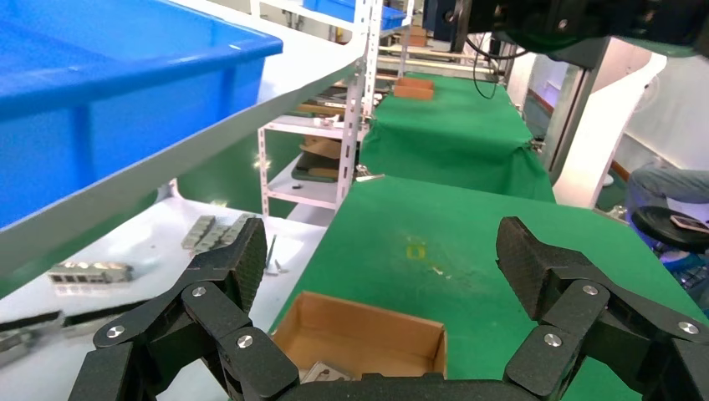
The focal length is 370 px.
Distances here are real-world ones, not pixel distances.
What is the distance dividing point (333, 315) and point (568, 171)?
5.652ft

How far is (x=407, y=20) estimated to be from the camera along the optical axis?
184.6 centimetres

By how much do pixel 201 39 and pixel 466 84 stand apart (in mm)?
1997

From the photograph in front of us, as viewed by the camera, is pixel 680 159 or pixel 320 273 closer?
pixel 320 273

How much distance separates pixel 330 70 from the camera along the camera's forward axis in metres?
0.507

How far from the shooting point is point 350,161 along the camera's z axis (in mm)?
796

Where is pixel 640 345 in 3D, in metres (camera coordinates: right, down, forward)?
(0.076, 0.037, 0.096)

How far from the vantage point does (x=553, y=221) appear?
2.501 ft

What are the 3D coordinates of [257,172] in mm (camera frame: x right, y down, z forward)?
(-667, -221, 2471)

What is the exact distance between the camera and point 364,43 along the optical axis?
0.666 meters

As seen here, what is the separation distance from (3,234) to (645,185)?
230.8 cm

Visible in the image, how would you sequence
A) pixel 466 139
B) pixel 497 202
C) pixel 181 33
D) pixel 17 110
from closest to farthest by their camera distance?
pixel 17 110
pixel 181 33
pixel 497 202
pixel 466 139

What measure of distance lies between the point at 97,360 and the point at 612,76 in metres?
1.939

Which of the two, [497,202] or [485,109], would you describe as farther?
[485,109]

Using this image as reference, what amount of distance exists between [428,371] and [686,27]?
38.2cm

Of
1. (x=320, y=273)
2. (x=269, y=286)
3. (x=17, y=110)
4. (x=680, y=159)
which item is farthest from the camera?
(x=680, y=159)

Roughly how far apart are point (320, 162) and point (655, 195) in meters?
1.705

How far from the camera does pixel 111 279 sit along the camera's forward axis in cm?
64.6

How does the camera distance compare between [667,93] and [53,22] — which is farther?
[667,93]

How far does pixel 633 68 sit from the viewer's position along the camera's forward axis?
4.892ft

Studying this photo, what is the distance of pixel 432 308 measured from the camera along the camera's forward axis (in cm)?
51.7

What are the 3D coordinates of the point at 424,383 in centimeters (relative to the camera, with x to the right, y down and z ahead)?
(1.4, 3.6, 7.2)

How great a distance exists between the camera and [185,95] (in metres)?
0.228
